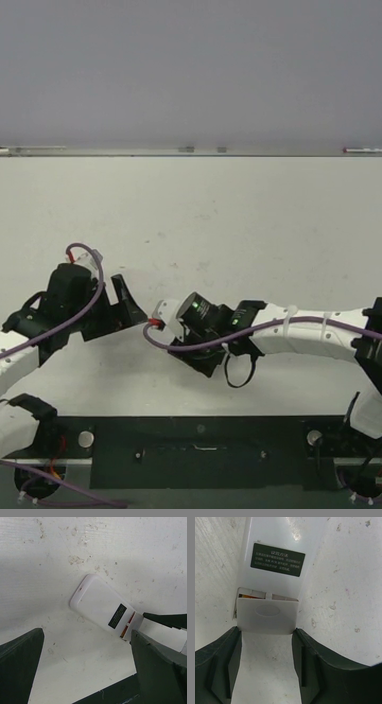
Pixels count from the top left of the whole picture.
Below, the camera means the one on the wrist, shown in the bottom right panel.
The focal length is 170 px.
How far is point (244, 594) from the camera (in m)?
0.132
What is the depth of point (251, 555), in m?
0.120
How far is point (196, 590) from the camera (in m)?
0.147
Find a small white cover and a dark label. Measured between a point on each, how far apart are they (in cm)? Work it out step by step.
Small white cover: pixel (267, 614), depth ~ 13.6 cm
Dark label: pixel (278, 564), depth ~ 12.2 cm
Gap in the image plane ~ 3.7 cm
Depth gap = 13.6 - 12.2 = 1.4 cm
Total distance = sqrt(gap in the image plane**2 + depth gap**2) = sqrt(3.7**2 + 1.4**2) = 4.0 cm
